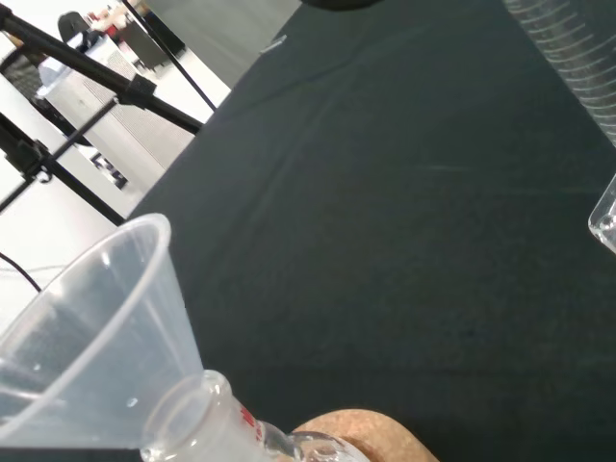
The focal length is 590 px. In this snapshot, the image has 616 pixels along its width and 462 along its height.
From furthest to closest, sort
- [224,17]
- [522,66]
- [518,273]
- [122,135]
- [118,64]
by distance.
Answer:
1. [122,135]
2. [118,64]
3. [224,17]
4. [522,66]
5. [518,273]

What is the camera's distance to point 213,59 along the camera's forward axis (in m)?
2.303

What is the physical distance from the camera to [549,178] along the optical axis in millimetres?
272

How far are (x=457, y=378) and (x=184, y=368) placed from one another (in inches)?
4.75

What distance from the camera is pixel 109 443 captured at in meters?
0.129

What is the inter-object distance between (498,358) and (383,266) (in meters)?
0.093

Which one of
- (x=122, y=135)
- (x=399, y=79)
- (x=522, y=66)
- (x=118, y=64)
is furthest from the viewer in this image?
(x=122, y=135)

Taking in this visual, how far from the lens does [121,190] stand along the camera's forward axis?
11.043 ft

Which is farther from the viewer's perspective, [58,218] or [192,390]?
[58,218]

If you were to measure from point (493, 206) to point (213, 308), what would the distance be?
0.619 ft

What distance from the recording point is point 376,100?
0.456 metres

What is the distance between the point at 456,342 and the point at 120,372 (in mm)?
149

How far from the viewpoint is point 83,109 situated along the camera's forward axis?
256.4cm

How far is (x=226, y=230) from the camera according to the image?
454 mm

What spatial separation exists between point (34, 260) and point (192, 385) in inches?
88.98

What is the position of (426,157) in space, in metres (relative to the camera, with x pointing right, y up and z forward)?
(0.069, 0.045, 0.352)

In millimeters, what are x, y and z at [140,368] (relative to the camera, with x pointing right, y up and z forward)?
(-37, -30, 128)

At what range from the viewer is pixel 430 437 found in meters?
0.212

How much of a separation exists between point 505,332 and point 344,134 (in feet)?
0.840

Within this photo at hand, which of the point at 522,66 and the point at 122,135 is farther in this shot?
the point at 122,135

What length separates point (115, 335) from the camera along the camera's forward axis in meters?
0.121

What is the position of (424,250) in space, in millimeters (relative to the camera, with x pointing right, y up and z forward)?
(56, -9, 289)

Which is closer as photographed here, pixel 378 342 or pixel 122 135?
pixel 378 342
